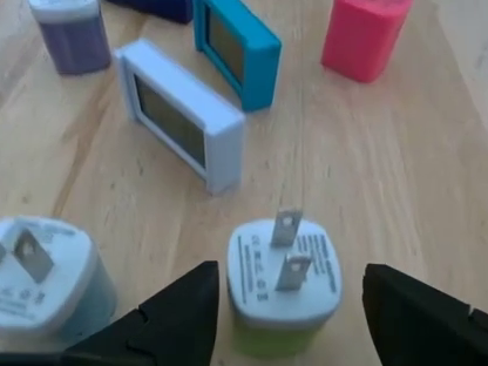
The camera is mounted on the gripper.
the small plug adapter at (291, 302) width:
2.9 cm
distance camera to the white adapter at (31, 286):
9.2 cm
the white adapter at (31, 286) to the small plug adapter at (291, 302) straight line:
6.4 cm
